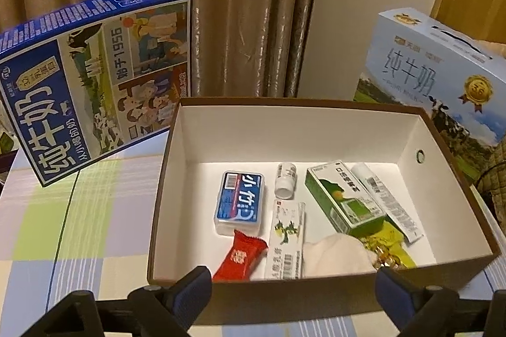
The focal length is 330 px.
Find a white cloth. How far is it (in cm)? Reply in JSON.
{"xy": [335, 256], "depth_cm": 35.5}
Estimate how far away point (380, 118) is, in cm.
45.0
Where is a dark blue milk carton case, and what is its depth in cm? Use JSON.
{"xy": [91, 75], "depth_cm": 34.6}
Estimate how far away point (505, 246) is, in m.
0.451
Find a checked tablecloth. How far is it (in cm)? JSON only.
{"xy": [60, 230], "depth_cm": 36.0}
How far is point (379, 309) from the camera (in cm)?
35.7
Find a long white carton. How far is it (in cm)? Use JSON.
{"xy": [287, 238], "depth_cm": 38.1}
